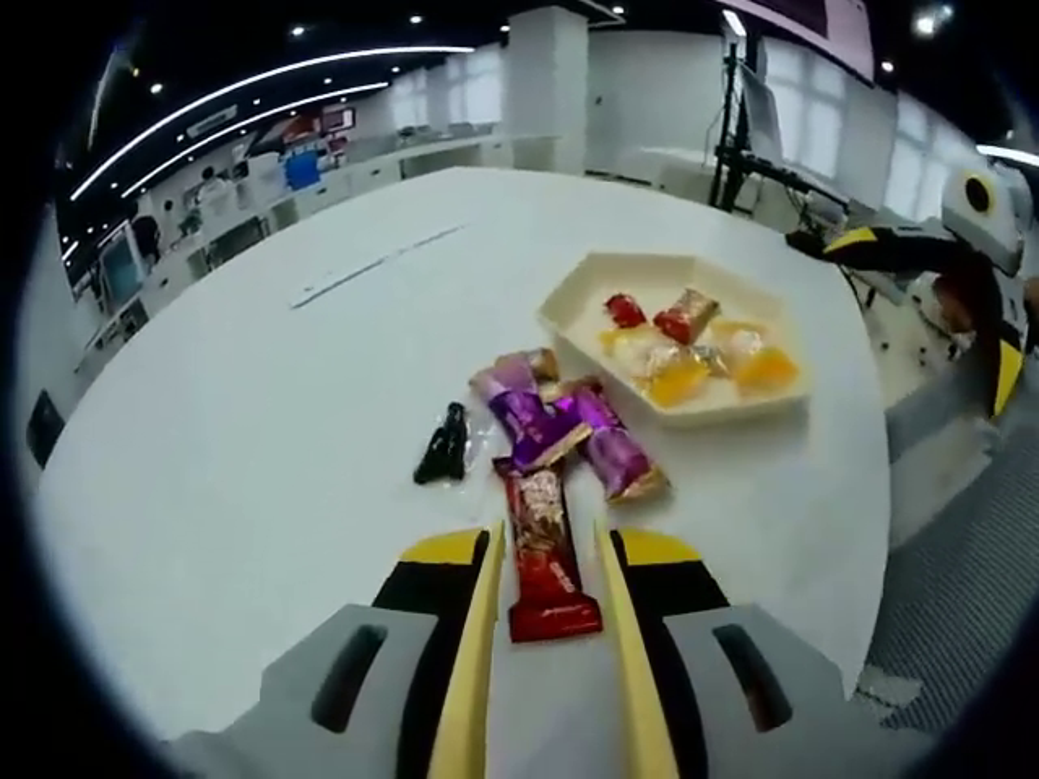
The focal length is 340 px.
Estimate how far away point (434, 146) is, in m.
2.182
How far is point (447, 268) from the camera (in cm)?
36.2
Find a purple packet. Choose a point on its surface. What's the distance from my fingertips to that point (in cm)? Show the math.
Where the fingertips would meet: at (538, 516), depth: about 12.4 cm
Purple packet: at (614, 455), depth: about 16.5 cm
Ahead = object depth - fingertip depth = 16.5 - 12.4 = 4.1 cm
Right of the fingertips: about 3.7 cm
Down from the fingertips: about -1.5 cm
Straight-line distance = sqrt(ahead^2 + right^2 + down^2) = sqrt(4.1^2 + 3.7^2 + (-1.5)^2) = 5.7 cm
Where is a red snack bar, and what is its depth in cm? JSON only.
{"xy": [554, 609], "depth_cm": 11.7}
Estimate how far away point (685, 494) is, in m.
0.165
